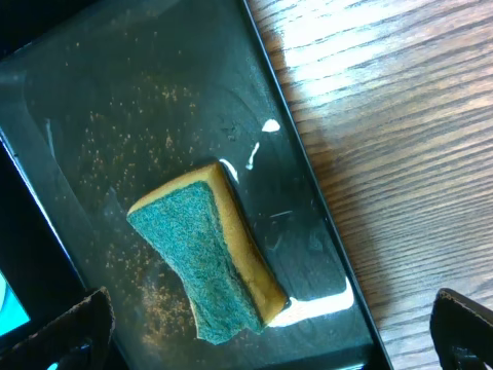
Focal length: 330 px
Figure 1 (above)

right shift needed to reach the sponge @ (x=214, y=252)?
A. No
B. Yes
A.
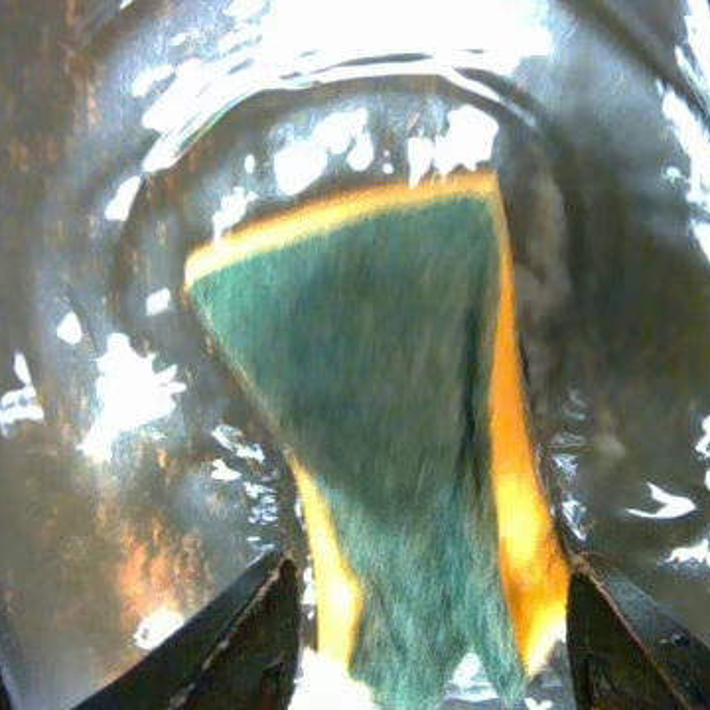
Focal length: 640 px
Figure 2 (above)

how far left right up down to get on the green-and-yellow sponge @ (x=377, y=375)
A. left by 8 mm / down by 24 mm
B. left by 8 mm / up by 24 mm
B.
